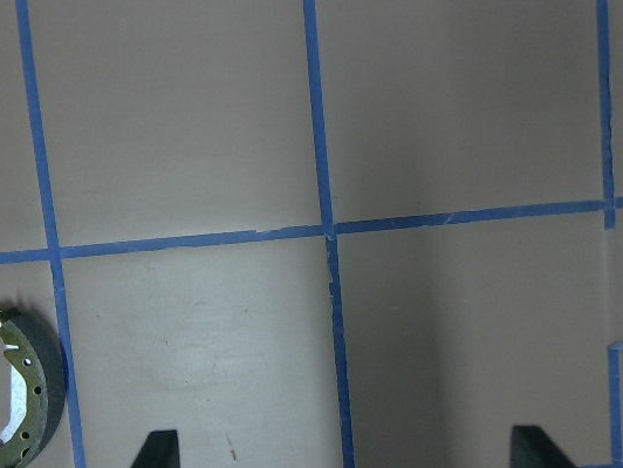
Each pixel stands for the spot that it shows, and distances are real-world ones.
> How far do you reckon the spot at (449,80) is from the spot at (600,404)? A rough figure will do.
31 centimeters.
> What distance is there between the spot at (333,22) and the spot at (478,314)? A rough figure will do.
28 centimeters.
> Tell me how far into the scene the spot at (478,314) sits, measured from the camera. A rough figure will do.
48 centimeters.
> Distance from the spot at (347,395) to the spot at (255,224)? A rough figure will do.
17 centimeters.
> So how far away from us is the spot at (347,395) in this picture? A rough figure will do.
48 centimeters.
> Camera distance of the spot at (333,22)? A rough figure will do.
46 centimeters.
